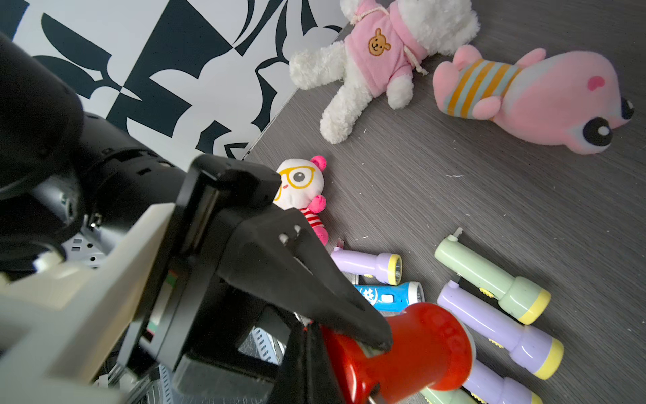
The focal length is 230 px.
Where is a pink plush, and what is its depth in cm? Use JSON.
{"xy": [552, 100], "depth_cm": 25.0}
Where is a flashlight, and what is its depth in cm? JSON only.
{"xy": [523, 299], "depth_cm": 26.3}
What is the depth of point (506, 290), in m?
0.277
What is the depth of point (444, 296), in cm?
31.4
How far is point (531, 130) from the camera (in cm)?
27.4
